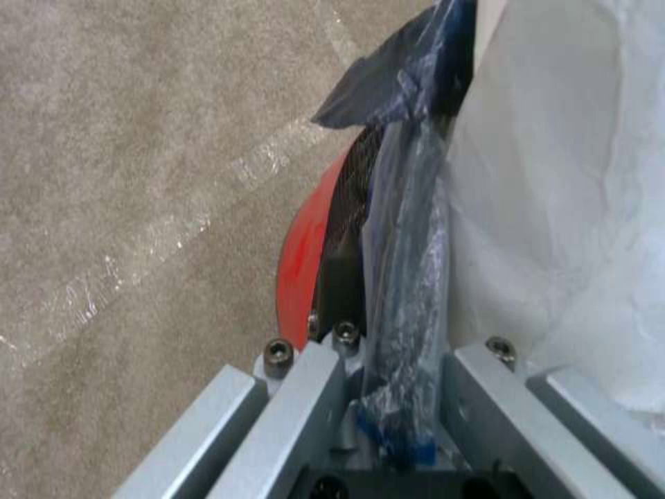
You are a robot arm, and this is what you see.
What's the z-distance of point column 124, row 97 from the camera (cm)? 46.1 cm
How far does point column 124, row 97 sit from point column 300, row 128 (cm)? 24.4 cm
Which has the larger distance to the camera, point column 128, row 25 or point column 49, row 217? point column 128, row 25
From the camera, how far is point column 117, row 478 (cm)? 33.9 cm
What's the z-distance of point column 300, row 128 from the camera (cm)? 52.5 cm
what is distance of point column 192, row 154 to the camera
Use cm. 46.3 cm
